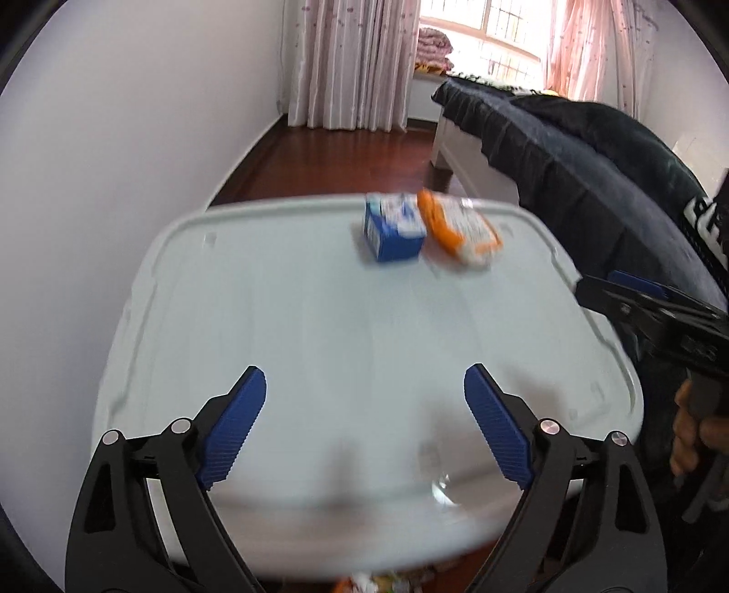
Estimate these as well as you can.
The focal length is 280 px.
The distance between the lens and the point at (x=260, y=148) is 1.299m.
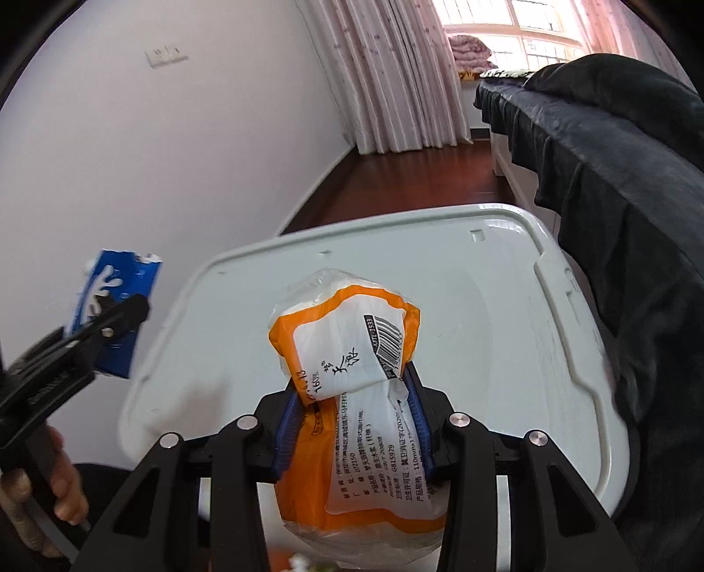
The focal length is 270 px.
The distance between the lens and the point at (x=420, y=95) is 1.337m.
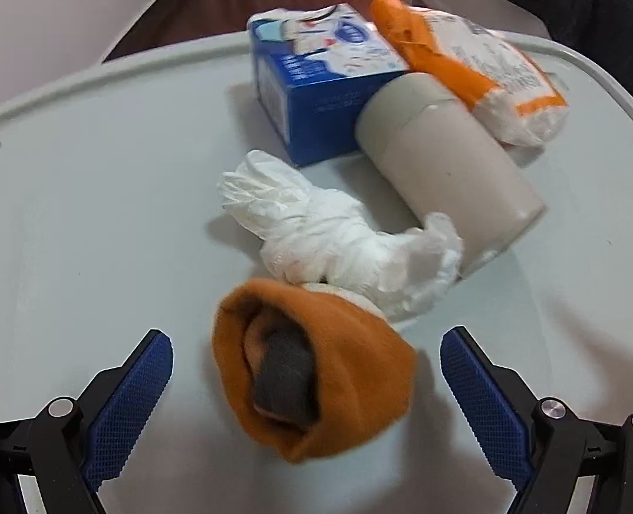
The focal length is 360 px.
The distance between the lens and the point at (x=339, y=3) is 1.161m.
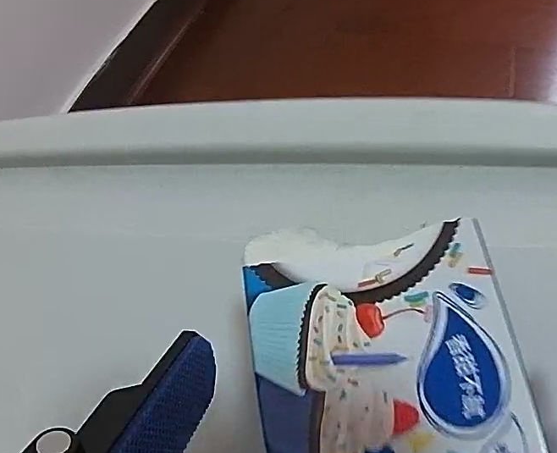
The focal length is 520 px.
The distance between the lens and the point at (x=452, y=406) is 0.091m.
